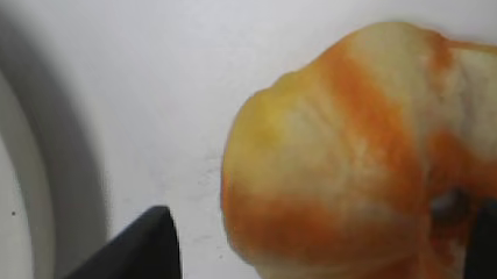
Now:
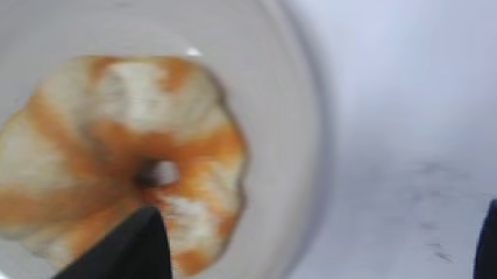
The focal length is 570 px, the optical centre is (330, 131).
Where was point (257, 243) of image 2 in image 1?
out of view
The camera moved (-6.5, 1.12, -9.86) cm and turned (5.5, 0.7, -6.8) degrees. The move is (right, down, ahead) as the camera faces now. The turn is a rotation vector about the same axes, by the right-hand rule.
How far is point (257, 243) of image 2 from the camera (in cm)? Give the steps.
Match in image 1: out of view, so can't triangulate
Estimated depth ≈ 27.6 cm
